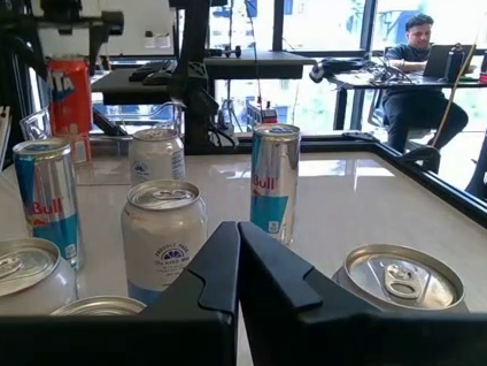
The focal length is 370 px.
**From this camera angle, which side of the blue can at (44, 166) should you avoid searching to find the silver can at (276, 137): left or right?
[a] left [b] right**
a

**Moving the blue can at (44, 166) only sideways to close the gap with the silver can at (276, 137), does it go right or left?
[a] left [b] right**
b

